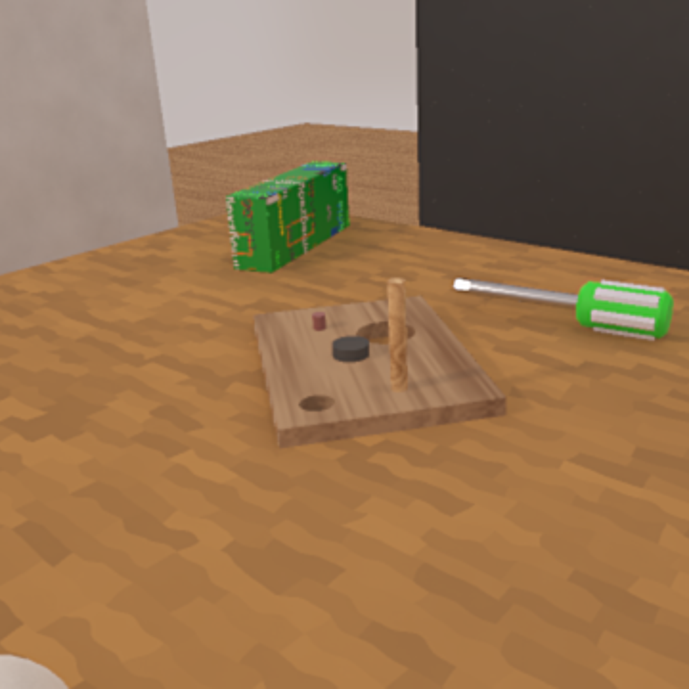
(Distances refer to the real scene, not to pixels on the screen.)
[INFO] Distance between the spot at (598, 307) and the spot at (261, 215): 0.246 meters
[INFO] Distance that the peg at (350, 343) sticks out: 0.007 meters
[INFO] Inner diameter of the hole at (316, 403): 0.016 meters
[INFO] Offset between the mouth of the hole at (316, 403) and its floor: 0.007 meters
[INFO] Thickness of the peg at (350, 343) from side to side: 0.019 meters
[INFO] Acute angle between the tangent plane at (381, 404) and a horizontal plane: 1°
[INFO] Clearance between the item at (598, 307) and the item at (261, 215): 0.148 meters
